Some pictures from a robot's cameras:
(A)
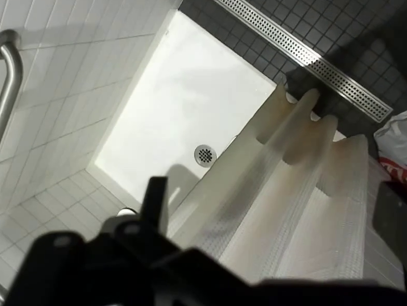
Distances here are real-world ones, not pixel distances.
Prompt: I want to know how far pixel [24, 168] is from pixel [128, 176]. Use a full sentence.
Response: Measured point to point, pixel [24, 168] and pixel [128, 176] are 68 cm apart.

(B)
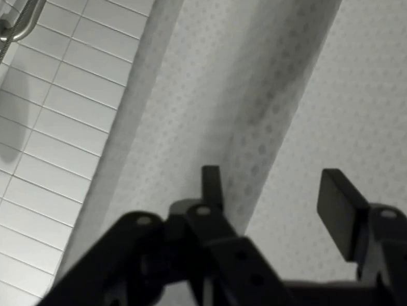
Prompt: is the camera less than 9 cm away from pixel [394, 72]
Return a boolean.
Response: False

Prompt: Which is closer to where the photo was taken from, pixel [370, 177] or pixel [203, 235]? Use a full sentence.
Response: Looking at pixel [370, 177] and pixel [203, 235], what sits nearer the lens is pixel [203, 235].

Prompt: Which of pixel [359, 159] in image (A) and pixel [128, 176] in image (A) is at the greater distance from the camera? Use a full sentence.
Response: Looking at pixel [359, 159] in image (A) and pixel [128, 176] in image (A), the one further back is pixel [128, 176] in image (A).

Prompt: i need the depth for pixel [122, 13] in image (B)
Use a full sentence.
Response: The camera is separated from pixel [122, 13] in image (B) by 115 cm.

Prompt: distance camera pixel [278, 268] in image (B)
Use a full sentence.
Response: The camera is separated from pixel [278, 268] in image (B) by 24 cm.

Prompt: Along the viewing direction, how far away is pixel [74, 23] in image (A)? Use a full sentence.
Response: From the lens, pixel [74, 23] in image (A) is about 112 cm away.

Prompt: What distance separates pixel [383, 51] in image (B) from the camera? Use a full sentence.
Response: From the lens, pixel [383, 51] in image (B) is about 23 cm away.

